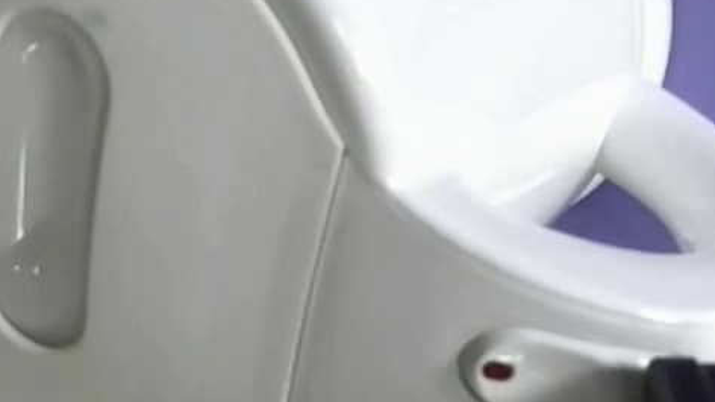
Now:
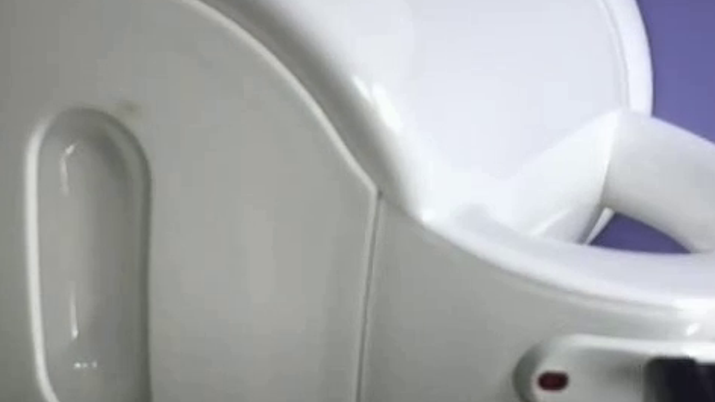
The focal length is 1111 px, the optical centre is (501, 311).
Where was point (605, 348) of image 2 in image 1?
[556, 346]
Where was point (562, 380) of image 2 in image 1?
[508, 371]
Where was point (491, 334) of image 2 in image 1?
[441, 313]
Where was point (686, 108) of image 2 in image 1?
[698, 85]
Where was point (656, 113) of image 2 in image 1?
[667, 84]
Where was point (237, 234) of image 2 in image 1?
[193, 167]
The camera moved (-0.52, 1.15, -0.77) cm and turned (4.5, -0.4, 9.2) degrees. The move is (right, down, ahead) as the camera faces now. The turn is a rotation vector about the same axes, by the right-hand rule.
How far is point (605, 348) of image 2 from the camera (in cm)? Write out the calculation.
In image 1: (556, 346)
Lens distortion: small
Corrected for the turn = (556, 346) rotated by (-4.5, 0.4, -9.2) degrees = (576, 423)
Parallax in y = 423 − 348 = 75 px
Pixels from centre = 423 − 311 = 112 px
Depth = (focal length × move down − pixels from centre × move ahead) / parallax = (1111 × 1.15 − 112 × (-0.77)) / 75 = (1277.65 − (-86.24)) / 75 = 1363.89 / 75 = 18.2 cm
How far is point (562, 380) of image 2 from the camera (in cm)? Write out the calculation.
In image 1: (508, 371)
Lens distortion: small
Corrected for the turn = (508, 371) rotated by (-4.5, 0.4, -9.2) degrees = (532, 456)
Parallax in y = 456 − 380 = 76 px
Pixels from centre = 456 − 311 = 145 px
Depth = (focal length × move down − pixels from centre × move ahead) / parallax = (1111 × 1.15 − 145 × (-0.77)) / 76 = (1277.65 − (-111.65)) / 76 = 1389.3 / 76 = 18.3 cm
